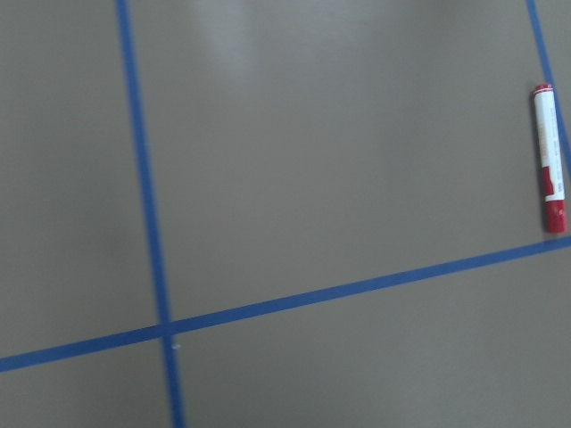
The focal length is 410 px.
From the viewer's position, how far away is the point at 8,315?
1.023 ft

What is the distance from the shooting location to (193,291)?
337 millimetres

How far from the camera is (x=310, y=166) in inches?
14.34

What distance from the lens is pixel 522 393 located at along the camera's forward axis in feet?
1.237

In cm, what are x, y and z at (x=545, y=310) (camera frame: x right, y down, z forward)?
(24.5, 9.0, 39.0)

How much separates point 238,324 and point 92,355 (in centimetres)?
11.4

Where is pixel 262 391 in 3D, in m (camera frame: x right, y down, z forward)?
(-0.019, 0.144, 0.339)

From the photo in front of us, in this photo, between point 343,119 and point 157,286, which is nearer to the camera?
point 157,286

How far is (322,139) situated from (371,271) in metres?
0.125

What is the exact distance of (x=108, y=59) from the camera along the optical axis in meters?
0.343

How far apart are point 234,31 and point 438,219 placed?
0.249 meters

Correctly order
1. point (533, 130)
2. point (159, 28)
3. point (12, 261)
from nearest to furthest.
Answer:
point (12, 261) < point (159, 28) < point (533, 130)

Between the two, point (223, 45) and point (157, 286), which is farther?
point (223, 45)

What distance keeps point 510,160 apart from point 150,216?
338 mm

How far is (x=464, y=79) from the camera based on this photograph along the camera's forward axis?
1.312 ft

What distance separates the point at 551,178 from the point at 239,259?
305 mm

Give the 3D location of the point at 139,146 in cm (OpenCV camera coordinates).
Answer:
(-12.0, -5.7, 34.1)

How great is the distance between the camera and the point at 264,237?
35.1 cm

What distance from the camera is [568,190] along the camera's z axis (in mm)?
410

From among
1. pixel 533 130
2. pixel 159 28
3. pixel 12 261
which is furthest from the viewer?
pixel 533 130

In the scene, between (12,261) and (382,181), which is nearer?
(12,261)

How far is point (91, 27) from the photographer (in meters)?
0.343

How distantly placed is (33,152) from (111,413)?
213 mm
